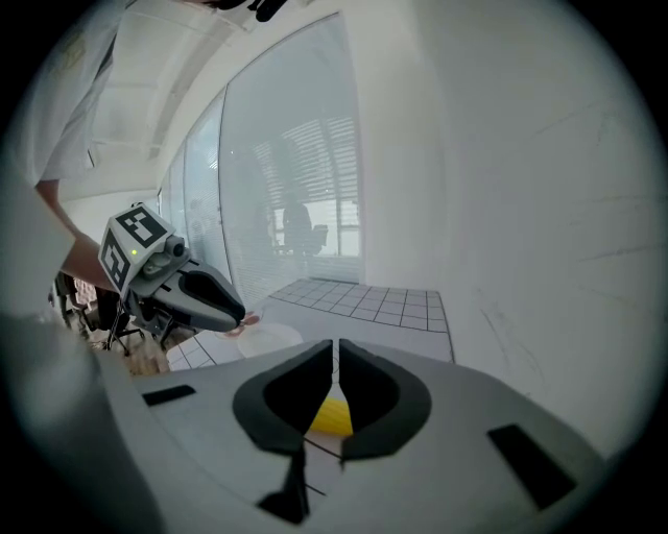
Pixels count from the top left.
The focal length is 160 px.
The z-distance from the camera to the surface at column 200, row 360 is 0.26 m.
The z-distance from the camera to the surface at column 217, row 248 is 1.15 m.
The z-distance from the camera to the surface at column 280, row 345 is 0.31 m.
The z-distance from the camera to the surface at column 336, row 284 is 0.65 m.
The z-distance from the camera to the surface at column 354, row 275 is 0.64 m.
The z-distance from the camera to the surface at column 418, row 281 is 0.52 m.
